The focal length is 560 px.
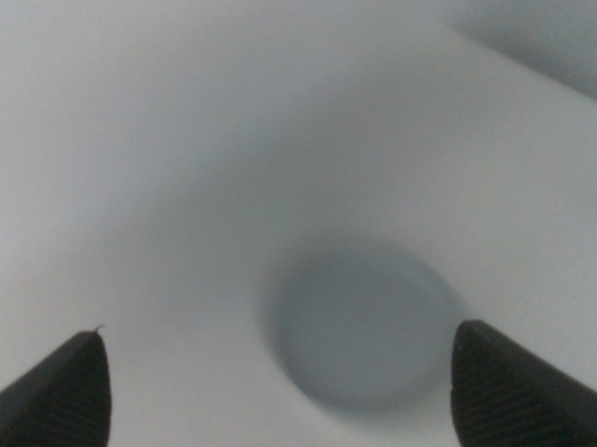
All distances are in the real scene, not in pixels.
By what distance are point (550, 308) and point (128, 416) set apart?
1.381ft

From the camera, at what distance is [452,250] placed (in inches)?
24.91

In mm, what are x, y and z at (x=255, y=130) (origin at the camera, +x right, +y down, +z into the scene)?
(-54, -117, 706)

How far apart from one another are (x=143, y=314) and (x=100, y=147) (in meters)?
0.19

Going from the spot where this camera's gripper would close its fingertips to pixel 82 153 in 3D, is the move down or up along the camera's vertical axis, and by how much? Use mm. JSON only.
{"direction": "up", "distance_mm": 104}

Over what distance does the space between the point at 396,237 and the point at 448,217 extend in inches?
2.69

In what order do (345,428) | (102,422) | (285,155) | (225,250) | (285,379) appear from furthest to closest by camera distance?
(285,155) → (225,250) → (285,379) → (345,428) → (102,422)

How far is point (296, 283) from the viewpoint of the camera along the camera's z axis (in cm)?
61.5

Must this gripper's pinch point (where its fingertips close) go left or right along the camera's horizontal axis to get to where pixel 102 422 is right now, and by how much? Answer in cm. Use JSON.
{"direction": "left", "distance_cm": 3.7}

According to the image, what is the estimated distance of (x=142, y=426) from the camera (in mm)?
516

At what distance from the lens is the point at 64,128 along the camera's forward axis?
56.0cm

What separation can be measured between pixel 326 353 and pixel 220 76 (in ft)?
1.07

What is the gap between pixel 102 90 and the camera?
0.56 m

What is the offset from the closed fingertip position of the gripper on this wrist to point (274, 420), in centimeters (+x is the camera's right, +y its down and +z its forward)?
(-1.9, 14.9, 39.0)

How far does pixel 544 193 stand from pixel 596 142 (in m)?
0.13

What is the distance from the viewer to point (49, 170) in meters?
0.57

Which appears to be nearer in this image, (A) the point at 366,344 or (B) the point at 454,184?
(A) the point at 366,344

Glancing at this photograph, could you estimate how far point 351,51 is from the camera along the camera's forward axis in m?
0.73

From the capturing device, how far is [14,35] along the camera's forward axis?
487 millimetres

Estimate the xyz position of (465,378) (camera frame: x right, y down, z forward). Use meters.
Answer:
(0.033, 0.031, 0.113)

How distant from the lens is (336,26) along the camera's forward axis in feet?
2.29

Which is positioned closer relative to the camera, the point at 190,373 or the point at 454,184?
the point at 190,373

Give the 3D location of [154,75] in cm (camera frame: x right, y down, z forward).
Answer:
(-15.1, -15.6, 58.7)

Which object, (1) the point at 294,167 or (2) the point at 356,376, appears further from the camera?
(1) the point at 294,167

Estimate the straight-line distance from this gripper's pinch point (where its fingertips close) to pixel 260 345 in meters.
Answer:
0.46

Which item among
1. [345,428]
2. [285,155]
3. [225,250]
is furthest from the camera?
[285,155]

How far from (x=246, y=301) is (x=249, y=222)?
120 mm
